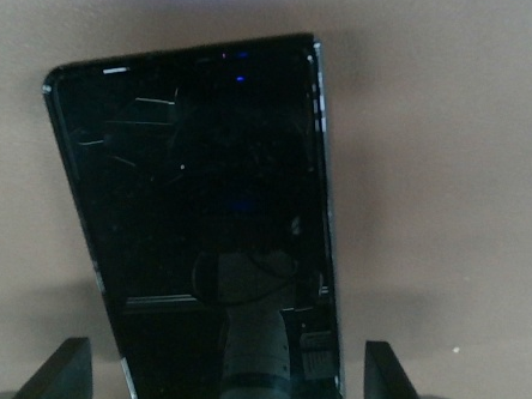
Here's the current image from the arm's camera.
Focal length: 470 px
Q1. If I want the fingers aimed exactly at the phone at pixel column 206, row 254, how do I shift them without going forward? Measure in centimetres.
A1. left: 0.5 centimeters / up: 4.5 centimeters

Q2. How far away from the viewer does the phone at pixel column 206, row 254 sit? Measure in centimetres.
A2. 12.5 centimeters

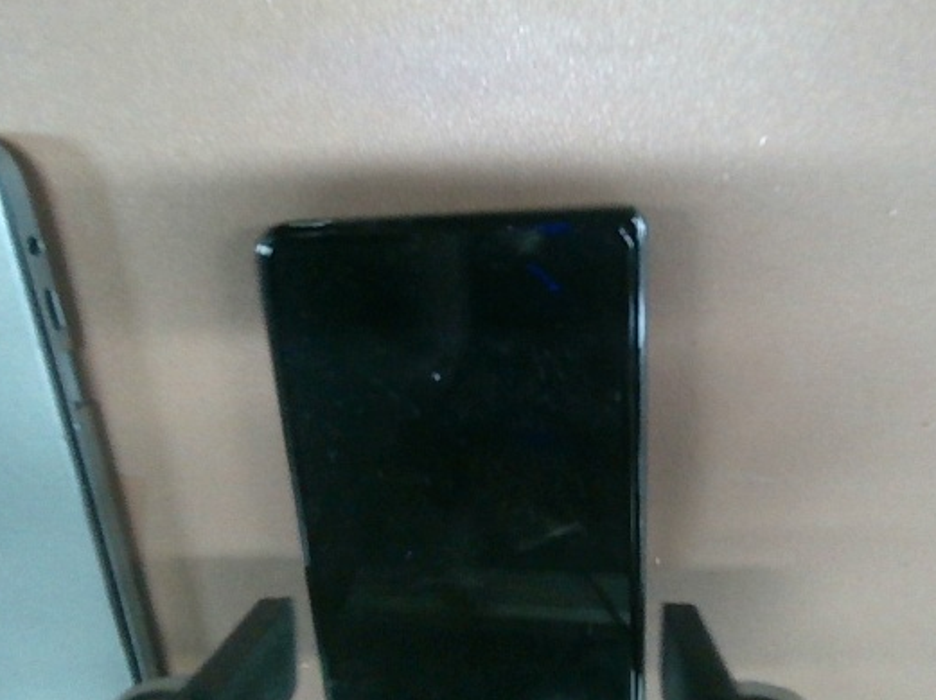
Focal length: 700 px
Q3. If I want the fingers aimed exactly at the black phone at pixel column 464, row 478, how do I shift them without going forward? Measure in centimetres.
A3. left: 0.2 centimeters / up: 4.4 centimeters

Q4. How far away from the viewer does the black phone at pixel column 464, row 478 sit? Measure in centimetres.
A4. 13.0 centimeters

